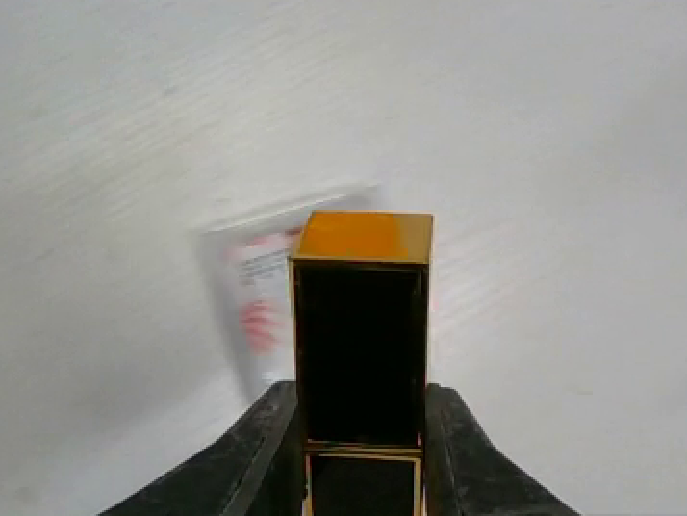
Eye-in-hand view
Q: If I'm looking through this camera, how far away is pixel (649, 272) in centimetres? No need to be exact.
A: 33 cm.
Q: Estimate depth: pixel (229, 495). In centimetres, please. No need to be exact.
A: 9 cm.
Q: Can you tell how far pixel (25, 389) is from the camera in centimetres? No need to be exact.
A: 25 cm.
